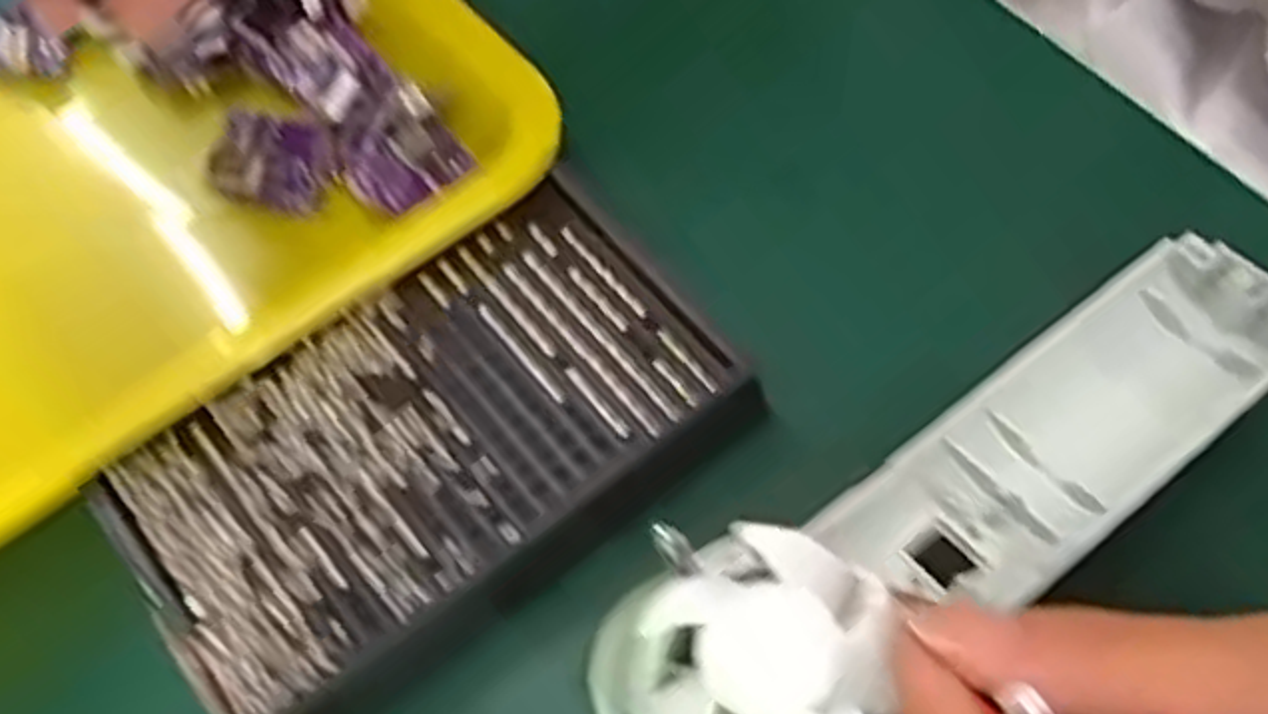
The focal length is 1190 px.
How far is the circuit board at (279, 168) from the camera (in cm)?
31.9
